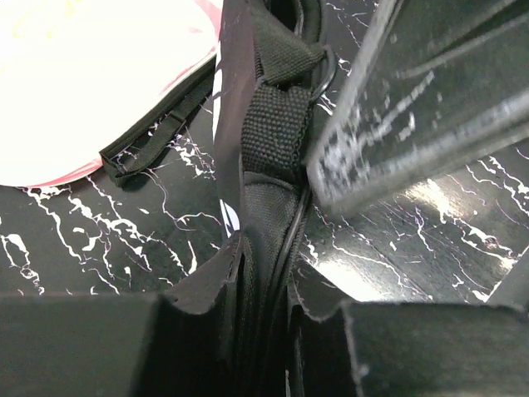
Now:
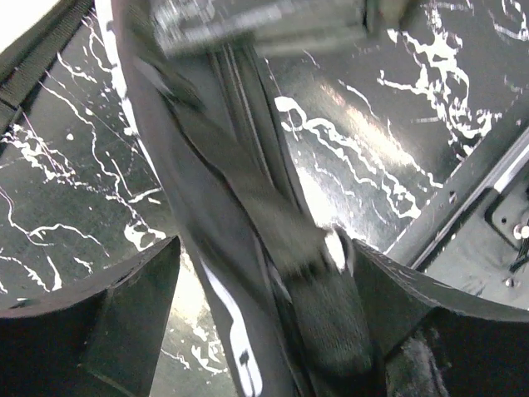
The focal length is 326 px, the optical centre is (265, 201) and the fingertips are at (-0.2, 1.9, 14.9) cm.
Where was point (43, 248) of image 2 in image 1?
[186, 233]
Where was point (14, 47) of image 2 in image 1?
[186, 81]
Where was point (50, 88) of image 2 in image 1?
[206, 108]
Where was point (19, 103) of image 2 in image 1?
[185, 118]
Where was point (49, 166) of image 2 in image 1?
[199, 165]
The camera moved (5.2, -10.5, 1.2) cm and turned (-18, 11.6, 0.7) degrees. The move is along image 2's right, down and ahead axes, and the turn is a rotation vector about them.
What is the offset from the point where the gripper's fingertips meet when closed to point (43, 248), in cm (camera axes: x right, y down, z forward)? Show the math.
Same point in image 1: (186, 233)
Lens distortion: small
Without the rotation = (186, 233) rotated by (18, -11.6, -0.7) degrees = (108, 129)
Shift in y = 129 - 248 = -119 px
Pixels from centre = 129 - 201 = -72 px
Depth = (focal length × move down - pixels from centre × move ahead) / shift = (326 × (-10.5) - (-72) × 1.2) / (-119) = (-3423 - (-86.4)) / (-119) = -3336.6 / (-119) = 28.0 cm
Right of the camera ≈ -19.4 cm
Down from the camera ≈ 4.1 cm
From the fingertips = (right, down, depth) - fingertips = (-19.4, 4.1, 28.0) - (-0.2, 1.9, 14.9) = (-19.2, 2.2, 13.1) cm
Is that point where the fingertips would close? no
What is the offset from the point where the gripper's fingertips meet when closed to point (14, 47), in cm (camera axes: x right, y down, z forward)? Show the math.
Same point in image 1: (186, 81)
Lens distortion: small
Without the rotation = (186, 81) rotated by (18, -11.6, -0.7) degrees = (83, -72)
Shift in y = -72 - 47 = -119 px
Pixels from centre = -72 - 201 = -273 px
Depth = (focal length × move down - pixels from centre × move ahead) / shift = (326 × (-10.5) - (-273) × 1.2) / (-119) = (-3423 - (-327.6)) / (-119) = -3095.4 / (-119) = 26.0 cm
Right of the camera ≈ -20.3 cm
Down from the camera ≈ -12.5 cm
From the fingertips = (right, down, depth) - fingertips = (-20.3, -12.5, 26.0) - (-0.2, 1.9, 14.9) = (-20.1, -14.4, 11.1) cm
Is that point where the fingertips would close? no
